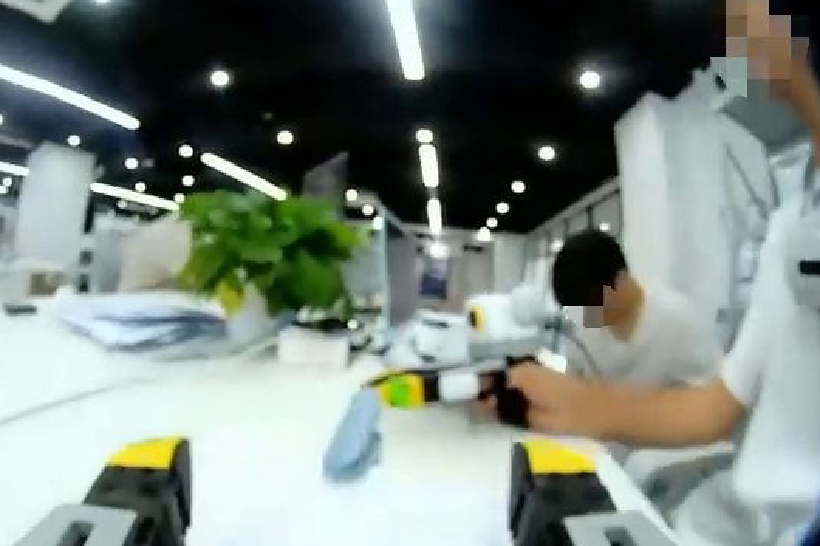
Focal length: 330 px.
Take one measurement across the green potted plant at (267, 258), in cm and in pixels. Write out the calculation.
Actual size ≈ 18.6 cm
Opposite edges: (263, 317), (272, 200)
Apparent size = sqrt((272 - 263)^2 + (317 - 200)^2) = 117 px
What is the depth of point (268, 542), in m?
0.126
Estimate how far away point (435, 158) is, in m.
4.358
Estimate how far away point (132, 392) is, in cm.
26.1
